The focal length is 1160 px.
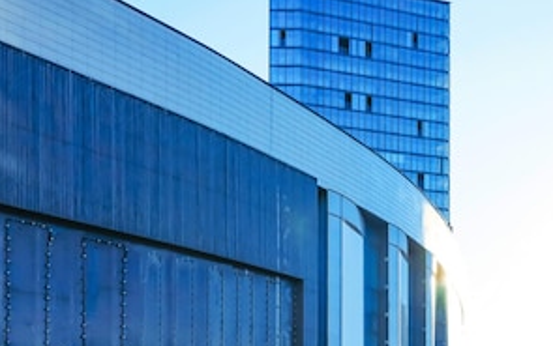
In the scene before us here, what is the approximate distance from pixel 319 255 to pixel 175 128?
13717 mm

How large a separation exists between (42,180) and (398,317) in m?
31.7

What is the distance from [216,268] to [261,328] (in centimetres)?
419

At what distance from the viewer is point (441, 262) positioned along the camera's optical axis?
244 feet

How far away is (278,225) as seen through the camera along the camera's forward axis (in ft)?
147

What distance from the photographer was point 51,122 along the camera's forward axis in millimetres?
32330

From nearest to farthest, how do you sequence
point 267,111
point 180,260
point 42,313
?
1. point 42,313
2. point 180,260
3. point 267,111

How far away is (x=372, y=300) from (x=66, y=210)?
89.7 feet

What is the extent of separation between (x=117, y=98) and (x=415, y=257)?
114ft

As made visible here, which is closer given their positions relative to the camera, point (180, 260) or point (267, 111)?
point (180, 260)

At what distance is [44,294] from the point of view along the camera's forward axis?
3198 cm

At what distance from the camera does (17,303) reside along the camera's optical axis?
1216 inches

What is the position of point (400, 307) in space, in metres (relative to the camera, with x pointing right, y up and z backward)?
(6.55, -7.15, -60.90)

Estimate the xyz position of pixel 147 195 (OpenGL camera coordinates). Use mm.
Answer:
(-3998, -709, -36251)

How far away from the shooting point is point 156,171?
121 feet

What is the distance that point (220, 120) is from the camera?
41.7 meters

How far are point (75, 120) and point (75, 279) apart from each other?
4530mm

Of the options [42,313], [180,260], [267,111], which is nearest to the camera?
[42,313]

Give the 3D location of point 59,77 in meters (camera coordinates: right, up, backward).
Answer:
(-6.04, 2.64, -32.93)

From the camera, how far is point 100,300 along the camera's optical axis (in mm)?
34220

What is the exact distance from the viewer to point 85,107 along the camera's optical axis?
33.9 meters

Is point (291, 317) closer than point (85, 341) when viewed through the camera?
No

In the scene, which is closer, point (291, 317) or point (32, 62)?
point (32, 62)
